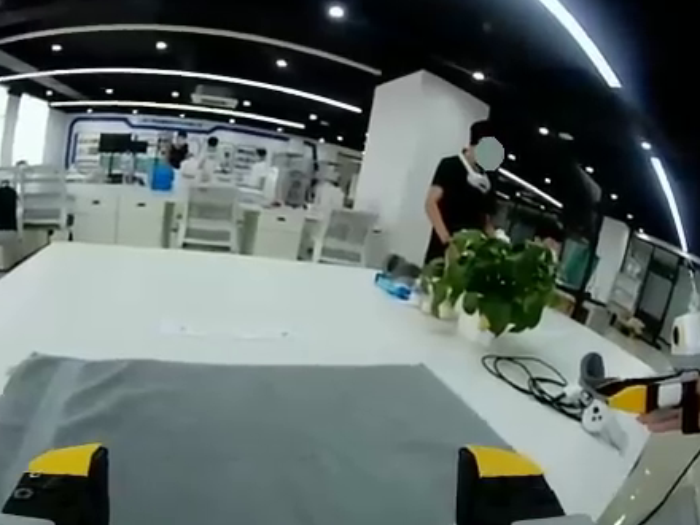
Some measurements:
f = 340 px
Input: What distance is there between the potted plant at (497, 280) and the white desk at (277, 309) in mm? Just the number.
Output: 536
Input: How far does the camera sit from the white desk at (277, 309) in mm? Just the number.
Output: 754
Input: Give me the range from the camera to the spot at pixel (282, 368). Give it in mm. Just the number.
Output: 519
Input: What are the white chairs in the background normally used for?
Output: Sitting on
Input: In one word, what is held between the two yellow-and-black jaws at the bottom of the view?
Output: Nothing
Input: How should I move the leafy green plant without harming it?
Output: Lift it by its pot and keep it upright, rather than pulling on the leaves or stems.
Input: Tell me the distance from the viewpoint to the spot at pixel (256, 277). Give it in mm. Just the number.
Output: 945
